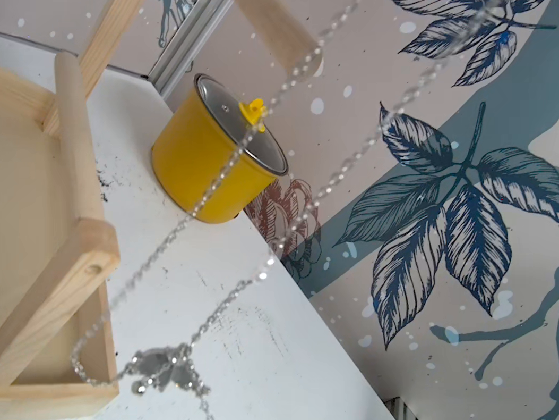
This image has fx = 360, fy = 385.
| camera depth of the crossbar at (253, 1) | 7.3 inches. |
| the spot at pixel (11, 111) depth (from camera) | 13.2 inches. |
| the spot at pixel (62, 286) depth value | 5.1 inches. |
| range to the spot at pixel (170, 94) | 29.3 inches. |
| line length the crossbar at (253, 1) to the spot at pixel (440, 232) | 19.5 inches. |
| the spot at pixel (147, 246) range from camera | 15.0 inches. |
